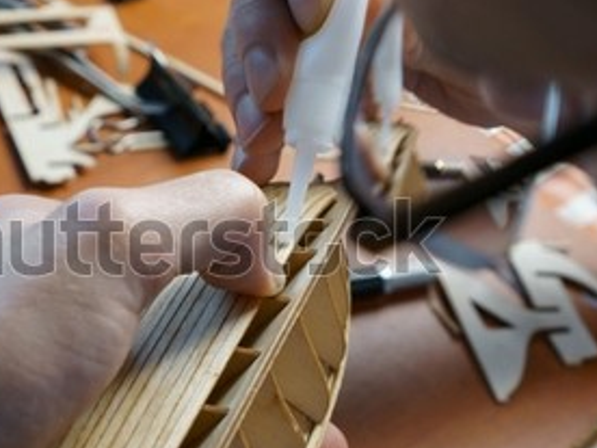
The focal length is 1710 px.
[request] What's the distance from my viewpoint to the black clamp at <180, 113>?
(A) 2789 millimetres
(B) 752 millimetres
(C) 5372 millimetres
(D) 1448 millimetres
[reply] (B) 752 millimetres
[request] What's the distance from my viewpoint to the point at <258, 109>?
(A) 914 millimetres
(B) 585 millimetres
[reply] (B) 585 millimetres
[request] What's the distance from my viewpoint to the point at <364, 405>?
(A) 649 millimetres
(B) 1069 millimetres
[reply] (A) 649 millimetres
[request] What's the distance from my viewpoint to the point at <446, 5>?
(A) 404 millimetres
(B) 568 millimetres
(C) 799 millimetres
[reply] (A) 404 millimetres
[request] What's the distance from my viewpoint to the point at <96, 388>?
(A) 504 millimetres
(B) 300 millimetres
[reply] (A) 504 millimetres
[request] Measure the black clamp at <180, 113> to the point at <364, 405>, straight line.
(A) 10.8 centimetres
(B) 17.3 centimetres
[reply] (B) 17.3 centimetres
